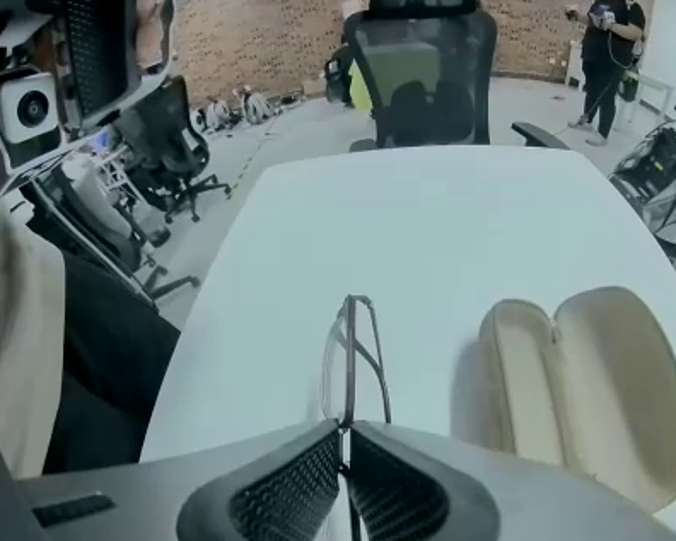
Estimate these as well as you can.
- The spot at pixel column 337, row 366 vs the spot at pixel column 203, row 221: is the first one farther from the camera? Write 1 for yes and 0 for no.
- 0
- The spot at pixel column 337, row 135 — depth? Tell me briefly.
- About 99.2 in.
- distance camera the spot at pixel column 320, row 379
Tell me briefly.
- 8.2 in or so.
- Distance of the spot at pixel column 205, row 342 from the lens? Answer in a sentence.
- The camera is 10.1 in from the spot at pixel column 205, row 342.
- What's the camera's distance to the spot at pixel column 507, row 219? Answer in a sentence.
- That's 11.2 in.
